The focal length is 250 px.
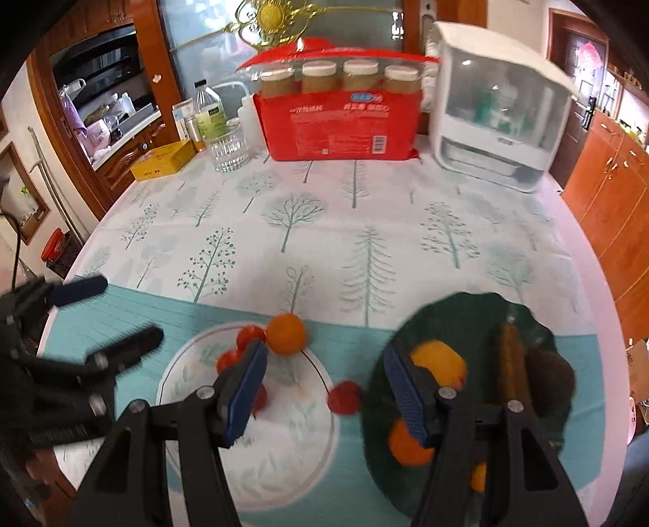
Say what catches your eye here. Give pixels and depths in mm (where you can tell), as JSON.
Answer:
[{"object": "plate", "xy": [454, 316], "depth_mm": 229}, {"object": "brown kiwi", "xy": [551, 381]}, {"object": "yellow box", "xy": [162, 159], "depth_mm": 464}, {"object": "white cabinet appliance", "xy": [499, 109], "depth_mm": 274}, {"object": "glass", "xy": [229, 147]}, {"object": "loose tomato", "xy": [343, 396], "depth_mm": 191}]

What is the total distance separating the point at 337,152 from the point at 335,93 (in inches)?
4.90

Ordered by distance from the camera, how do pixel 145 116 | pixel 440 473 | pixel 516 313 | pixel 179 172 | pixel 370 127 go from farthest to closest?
pixel 145 116, pixel 179 172, pixel 370 127, pixel 516 313, pixel 440 473

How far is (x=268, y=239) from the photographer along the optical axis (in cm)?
33.2

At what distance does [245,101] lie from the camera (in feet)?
1.37

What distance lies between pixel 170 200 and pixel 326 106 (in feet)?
1.17

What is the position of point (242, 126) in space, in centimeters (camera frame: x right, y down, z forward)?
(-17.5, -32.4, 43.3)

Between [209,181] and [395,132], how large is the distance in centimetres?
37.4

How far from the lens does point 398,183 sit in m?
0.39

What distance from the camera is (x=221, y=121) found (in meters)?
0.48

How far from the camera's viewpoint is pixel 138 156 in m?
1.11

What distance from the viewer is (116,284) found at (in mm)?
312

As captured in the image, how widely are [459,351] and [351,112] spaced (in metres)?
0.39

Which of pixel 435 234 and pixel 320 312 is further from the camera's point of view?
pixel 435 234

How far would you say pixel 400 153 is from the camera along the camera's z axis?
0.42 m

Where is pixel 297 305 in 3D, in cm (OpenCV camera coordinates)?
(-3.1, 3.0, 27.2)

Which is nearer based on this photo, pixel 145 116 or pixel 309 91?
pixel 309 91

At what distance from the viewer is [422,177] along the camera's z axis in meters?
0.40
